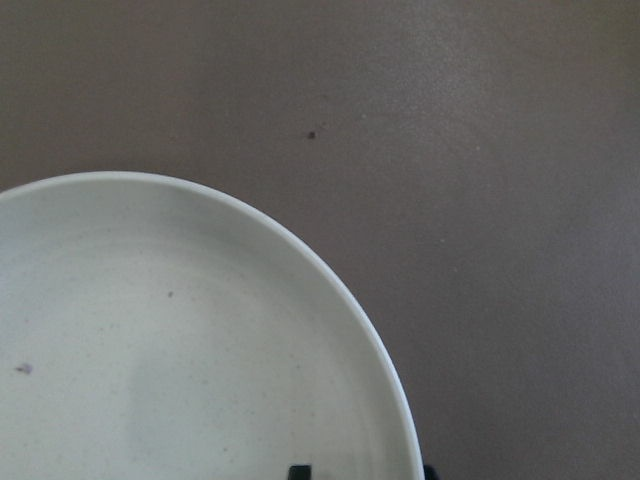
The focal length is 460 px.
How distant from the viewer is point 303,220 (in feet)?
0.568

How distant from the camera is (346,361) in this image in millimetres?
156

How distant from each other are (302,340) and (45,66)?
15.6cm

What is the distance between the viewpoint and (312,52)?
185 mm

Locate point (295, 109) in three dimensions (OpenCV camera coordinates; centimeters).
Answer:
(-1.0, -5.1, 18.1)

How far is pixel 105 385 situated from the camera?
0.522 feet

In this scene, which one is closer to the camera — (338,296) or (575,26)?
(338,296)

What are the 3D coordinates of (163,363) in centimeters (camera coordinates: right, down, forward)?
(-5.5, 4.3, 16.0)

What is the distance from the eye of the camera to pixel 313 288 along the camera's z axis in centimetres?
15.9

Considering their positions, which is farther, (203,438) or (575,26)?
(575,26)

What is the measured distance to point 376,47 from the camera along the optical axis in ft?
0.602

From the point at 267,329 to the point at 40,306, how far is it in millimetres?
81

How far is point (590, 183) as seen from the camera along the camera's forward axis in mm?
168

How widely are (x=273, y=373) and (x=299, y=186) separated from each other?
6.9cm

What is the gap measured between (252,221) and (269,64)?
7.0 centimetres

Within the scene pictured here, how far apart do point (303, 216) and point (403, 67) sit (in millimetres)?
71

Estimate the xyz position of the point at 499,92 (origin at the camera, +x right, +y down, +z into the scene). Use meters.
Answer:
(0.068, -0.056, 0.177)

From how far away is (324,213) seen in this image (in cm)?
17.3

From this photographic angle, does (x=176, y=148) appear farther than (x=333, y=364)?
Yes

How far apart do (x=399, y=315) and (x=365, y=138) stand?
68mm

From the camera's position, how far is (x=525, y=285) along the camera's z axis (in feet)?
0.537
